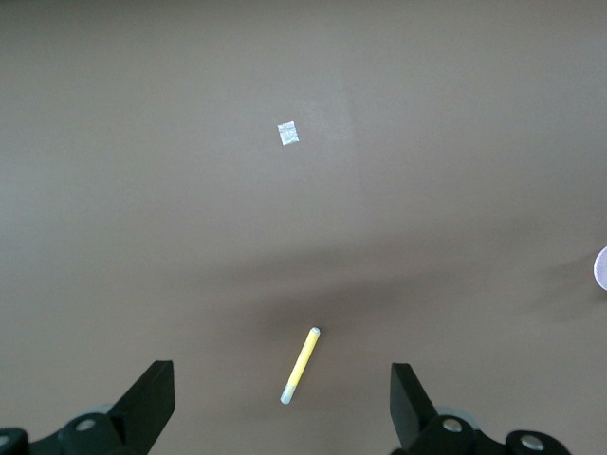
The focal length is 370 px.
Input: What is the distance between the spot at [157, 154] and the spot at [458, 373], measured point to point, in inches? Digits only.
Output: 22.4
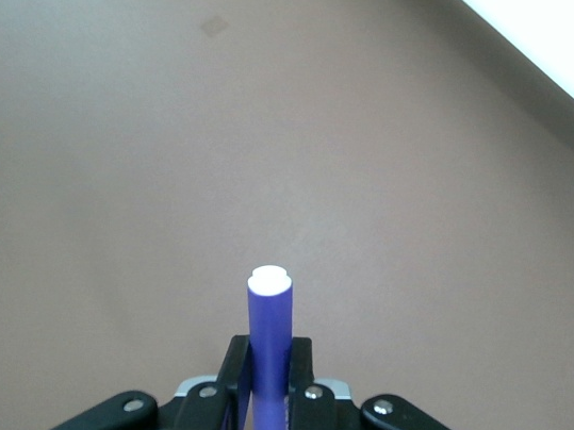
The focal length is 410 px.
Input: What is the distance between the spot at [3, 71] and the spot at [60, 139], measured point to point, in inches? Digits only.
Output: 4.5
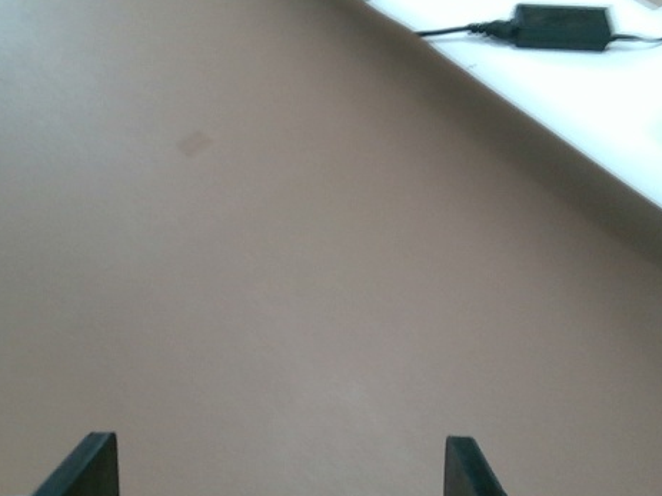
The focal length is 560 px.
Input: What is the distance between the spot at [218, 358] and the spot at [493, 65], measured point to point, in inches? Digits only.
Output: 16.7
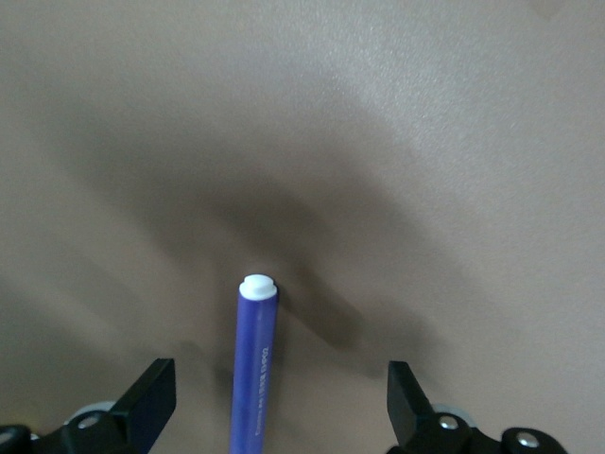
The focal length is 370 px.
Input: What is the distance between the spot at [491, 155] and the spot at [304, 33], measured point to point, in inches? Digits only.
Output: 3.1
